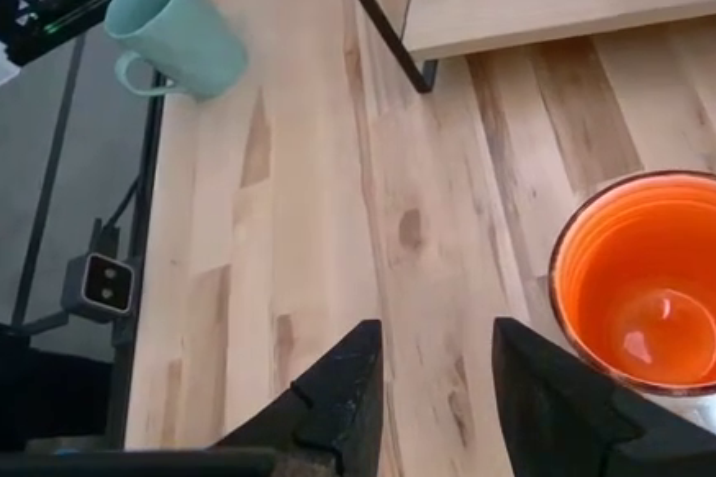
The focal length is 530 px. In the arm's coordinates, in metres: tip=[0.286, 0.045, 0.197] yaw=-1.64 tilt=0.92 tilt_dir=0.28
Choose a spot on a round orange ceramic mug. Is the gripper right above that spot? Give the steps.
Round orange ceramic mug: pixel (682, 281)
Spot straight below the gripper: (578, 455)
Error right in the picture ≈ 0.064 m
Error up in the picture ≈ 0.073 m
Picture right, in the arm's axes = (cos(yaw), sin(yaw)) = (cos(-1.64), sin(-1.64)) = (-0.069, -0.998)
Picture up, in the arm's axes = (-sin(yaw), cos(yaw)) = (0.998, -0.069)
Move = error right * picture right + error up * picture up = 0.064 * (-0.069, -0.998) + 0.073 * (0.998, -0.069) = (0.068, -0.069) m
Goal = tip + move = (0.286, 0.045) + (0.068, -0.069) = (0.354, -0.024) m
Distance to move = sqrt(0.068^2 + (-0.069)^2) = 0.097 m
Lined up (within 0.02 m)? 0.097 >= 0.02, so no
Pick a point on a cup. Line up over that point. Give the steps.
Cup: pixel (164, 22)
Spot straight below the gripper: (578, 455)
Error right in the picture ≈ -0.266 m
Error up in the picture ≈ 0.340 m
Picture right, in the arm's axes = (cos(yaw), sin(yaw)) = (cos(-1.64), sin(-1.64)) = (-0.069, -0.998)
Picture up, in the arm's axes = (-sin(yaw), cos(yaw)) = (0.998, -0.069)
Move = error right * picture right + error up * picture up = -0.266 * (-0.069, -0.998) + 0.340 * (0.998, -0.069) = (0.358, 0.242) m
Goal = tip + move = (0.286, 0.045) + (0.358, 0.242) = (0.644, 0.287) m
Distance to move = sqrt(0.358^2 + 0.242^2) = 0.432 m
Lined up already (within 0.02 m)? 0.432 >= 0.02, so no
